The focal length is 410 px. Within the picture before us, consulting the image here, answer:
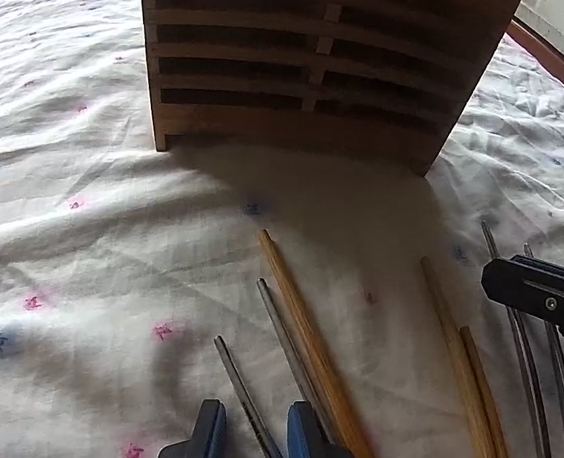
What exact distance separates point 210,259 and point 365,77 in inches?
4.05

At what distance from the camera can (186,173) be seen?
0.18m

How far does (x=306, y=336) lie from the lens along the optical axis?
138mm

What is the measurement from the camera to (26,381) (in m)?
0.11

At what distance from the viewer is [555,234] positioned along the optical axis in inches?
8.24

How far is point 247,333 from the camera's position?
13.6 centimetres

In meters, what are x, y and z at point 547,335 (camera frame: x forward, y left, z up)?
(0.163, -0.130, -0.044)

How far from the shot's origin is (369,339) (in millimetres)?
143

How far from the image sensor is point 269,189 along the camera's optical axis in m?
0.18

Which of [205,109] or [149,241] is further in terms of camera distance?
[205,109]

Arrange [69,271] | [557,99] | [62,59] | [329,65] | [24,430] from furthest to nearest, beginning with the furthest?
[557,99], [62,59], [329,65], [69,271], [24,430]

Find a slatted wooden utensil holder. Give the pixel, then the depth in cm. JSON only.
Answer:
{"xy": [323, 42], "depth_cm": 15.3}

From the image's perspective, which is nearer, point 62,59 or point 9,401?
point 9,401

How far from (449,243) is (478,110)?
15.6 centimetres

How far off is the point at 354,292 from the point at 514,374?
80mm

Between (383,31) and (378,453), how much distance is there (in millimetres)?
157

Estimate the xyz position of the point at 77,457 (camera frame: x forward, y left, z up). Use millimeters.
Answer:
(98, 62, -67)

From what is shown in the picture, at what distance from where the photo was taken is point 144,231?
155mm

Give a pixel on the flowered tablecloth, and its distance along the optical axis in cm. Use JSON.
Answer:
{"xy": [18, 221], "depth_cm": 14.8}

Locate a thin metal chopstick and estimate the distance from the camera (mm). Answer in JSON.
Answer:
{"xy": [243, 386], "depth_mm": 124}
